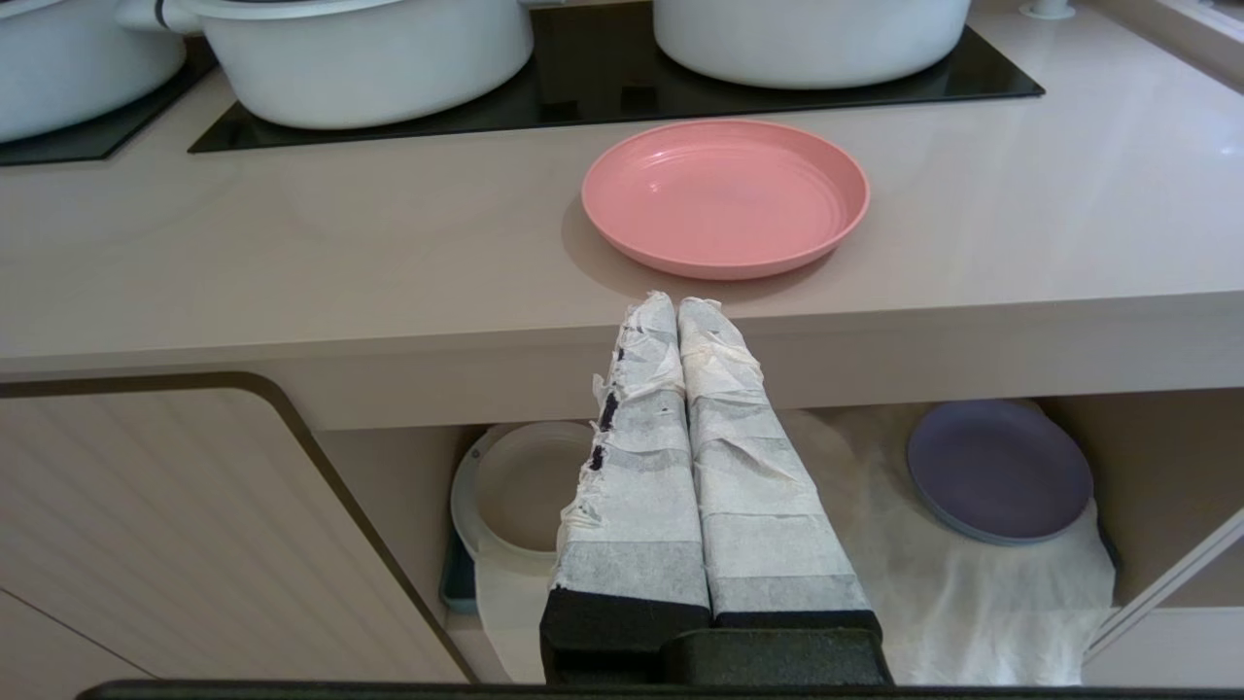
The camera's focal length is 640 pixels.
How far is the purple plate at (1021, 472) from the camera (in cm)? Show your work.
Physical span ~ 19.9 cm
Opposite edges: (909, 472), (1090, 472)
Apparent span = 1090 - 909 = 181 px
Distance = focal length * physical span / apparent span = 640 * 19.9 / 181 = 70.4 cm
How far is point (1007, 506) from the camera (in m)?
0.72
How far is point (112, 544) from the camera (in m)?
0.59
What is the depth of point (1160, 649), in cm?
78.7
